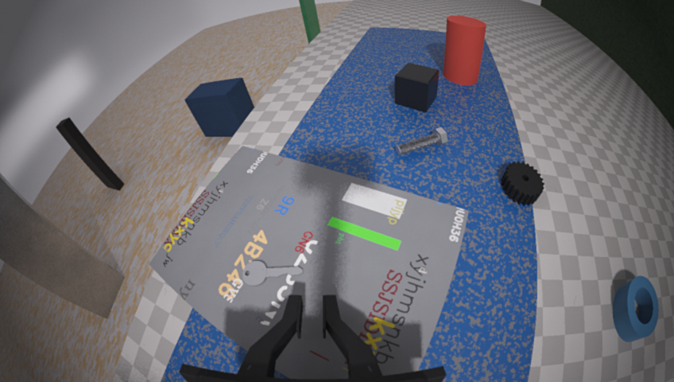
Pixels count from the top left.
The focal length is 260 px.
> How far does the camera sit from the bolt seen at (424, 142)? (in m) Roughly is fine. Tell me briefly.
It's roughly 0.23 m from the lens.
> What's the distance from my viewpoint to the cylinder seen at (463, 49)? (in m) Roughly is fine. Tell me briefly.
Maybe 0.26 m.
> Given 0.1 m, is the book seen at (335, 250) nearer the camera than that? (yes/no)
no
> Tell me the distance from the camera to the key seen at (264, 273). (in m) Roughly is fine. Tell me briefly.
About 0.17 m.
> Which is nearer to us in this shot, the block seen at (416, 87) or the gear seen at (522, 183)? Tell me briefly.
The gear, I think.
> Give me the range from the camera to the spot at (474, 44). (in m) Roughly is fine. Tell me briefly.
Close to 0.25 m.
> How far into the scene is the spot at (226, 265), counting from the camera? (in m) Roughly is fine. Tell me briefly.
It's roughly 0.18 m from the lens.
